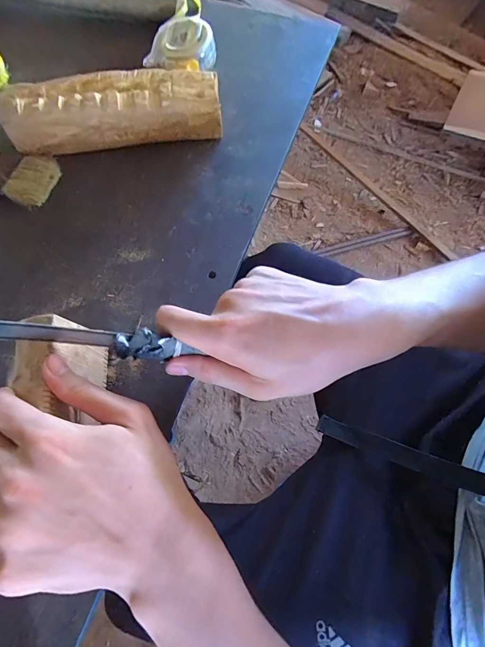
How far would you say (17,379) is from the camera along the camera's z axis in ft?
0.665

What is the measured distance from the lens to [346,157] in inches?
56.75

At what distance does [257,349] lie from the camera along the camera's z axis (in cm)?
20.1

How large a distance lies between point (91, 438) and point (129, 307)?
13.6cm

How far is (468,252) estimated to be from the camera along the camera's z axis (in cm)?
125.0

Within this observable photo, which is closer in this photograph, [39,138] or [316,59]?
[39,138]

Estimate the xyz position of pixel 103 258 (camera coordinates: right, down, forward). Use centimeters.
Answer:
(-12.4, -5.6, 30.8)

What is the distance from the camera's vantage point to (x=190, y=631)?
0.518ft

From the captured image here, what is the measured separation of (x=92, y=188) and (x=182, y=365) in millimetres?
227

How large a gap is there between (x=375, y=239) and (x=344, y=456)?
992 mm

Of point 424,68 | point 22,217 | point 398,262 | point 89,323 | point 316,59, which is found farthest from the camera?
point 424,68

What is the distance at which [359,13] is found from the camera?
5.532 ft

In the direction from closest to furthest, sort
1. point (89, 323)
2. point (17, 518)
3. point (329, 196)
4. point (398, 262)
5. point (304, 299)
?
point (17, 518) → point (304, 299) → point (89, 323) → point (398, 262) → point (329, 196)

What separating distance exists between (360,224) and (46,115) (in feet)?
3.747

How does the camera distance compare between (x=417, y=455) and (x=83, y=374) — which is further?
(x=417, y=455)

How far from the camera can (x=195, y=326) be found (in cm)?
20.8

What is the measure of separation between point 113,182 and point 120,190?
0.012m

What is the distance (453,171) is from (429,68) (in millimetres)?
533

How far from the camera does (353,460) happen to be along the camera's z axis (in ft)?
1.370

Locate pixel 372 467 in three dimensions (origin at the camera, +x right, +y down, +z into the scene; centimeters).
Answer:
(15.9, 17.9, 40.7)

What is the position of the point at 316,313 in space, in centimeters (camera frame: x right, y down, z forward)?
(4.4, -0.5, 20.7)

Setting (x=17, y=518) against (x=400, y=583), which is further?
(x=400, y=583)

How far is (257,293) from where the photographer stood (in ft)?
0.718
